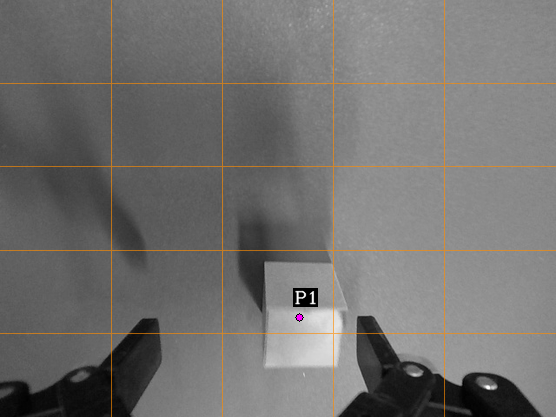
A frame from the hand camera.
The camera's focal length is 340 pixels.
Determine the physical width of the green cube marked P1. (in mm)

35 mm

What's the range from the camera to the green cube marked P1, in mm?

141 mm

